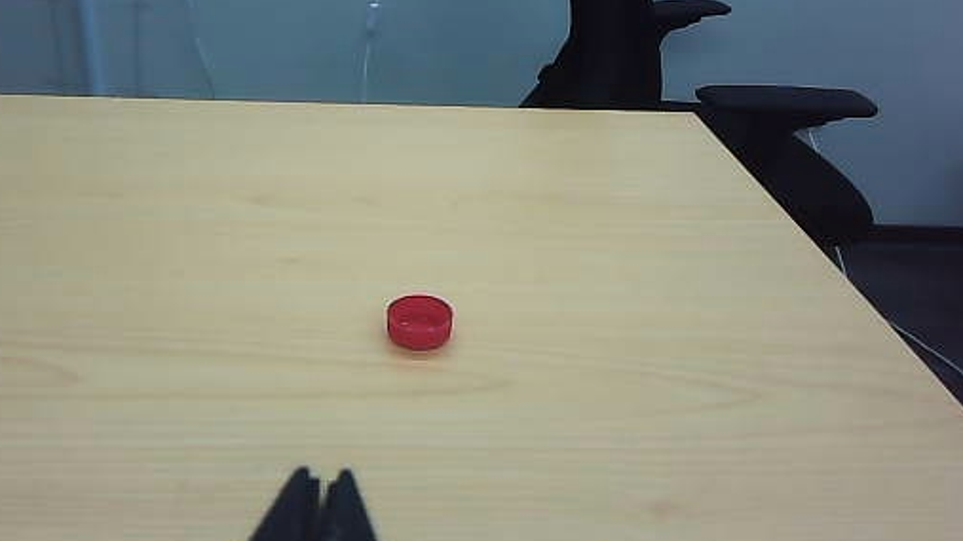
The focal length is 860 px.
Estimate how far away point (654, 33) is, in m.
1.309
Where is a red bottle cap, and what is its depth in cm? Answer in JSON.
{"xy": [420, 317], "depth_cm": 42.0}
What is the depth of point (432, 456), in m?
0.350
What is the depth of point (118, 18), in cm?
190.1
